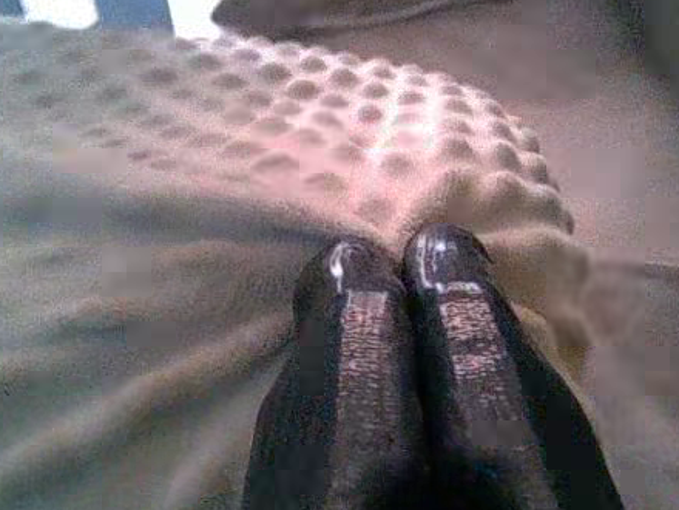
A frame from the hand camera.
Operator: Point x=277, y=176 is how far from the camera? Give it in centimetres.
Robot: About 12.8 centimetres from the camera.
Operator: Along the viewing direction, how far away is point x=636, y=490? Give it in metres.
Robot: Maybe 0.519 metres.
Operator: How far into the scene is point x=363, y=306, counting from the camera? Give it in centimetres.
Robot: Roughly 7.2 centimetres.
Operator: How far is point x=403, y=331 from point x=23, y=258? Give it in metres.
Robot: Best guess: 0.075 metres.
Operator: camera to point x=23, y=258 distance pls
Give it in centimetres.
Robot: I'd estimate 11.2 centimetres.
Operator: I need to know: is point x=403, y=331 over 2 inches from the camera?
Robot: yes
